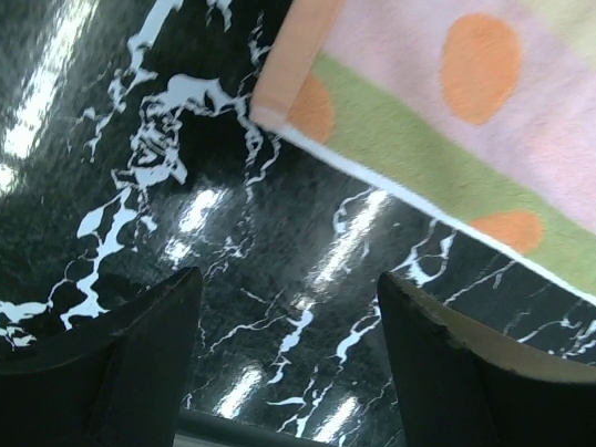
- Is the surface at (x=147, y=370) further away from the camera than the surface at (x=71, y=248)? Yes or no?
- no
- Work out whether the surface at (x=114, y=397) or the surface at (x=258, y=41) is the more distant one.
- the surface at (x=258, y=41)
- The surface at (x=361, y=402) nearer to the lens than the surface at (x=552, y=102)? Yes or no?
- no
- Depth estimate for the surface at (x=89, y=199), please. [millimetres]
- approximately 171 mm
